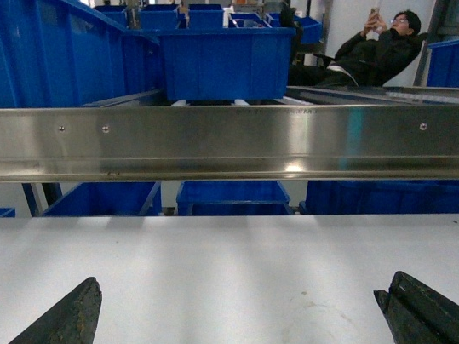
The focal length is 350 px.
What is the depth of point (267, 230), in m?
0.518
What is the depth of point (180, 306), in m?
0.387
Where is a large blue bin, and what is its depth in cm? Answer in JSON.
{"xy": [455, 65], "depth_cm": 113.2}
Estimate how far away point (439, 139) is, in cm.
45.5
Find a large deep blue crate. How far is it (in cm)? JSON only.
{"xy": [129, 204], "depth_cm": 153.4}
